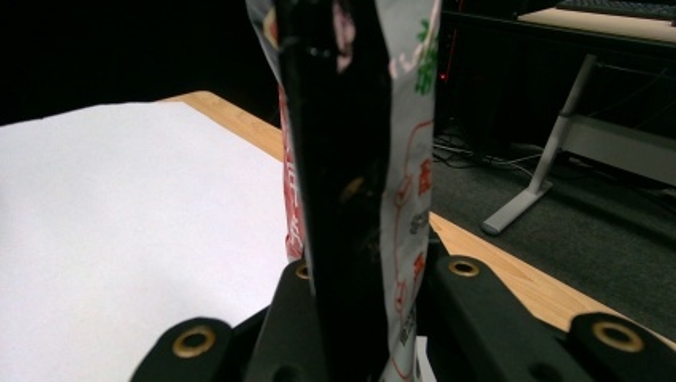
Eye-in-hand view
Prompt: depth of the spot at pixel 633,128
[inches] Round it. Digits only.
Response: 54

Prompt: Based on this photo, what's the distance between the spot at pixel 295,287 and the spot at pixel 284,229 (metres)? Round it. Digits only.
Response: 0.26

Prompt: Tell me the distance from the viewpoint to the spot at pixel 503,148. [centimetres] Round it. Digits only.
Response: 181

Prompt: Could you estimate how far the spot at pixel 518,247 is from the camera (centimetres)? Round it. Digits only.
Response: 125

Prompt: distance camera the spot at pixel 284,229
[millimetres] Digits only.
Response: 327

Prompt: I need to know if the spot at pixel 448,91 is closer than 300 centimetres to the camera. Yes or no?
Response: Yes

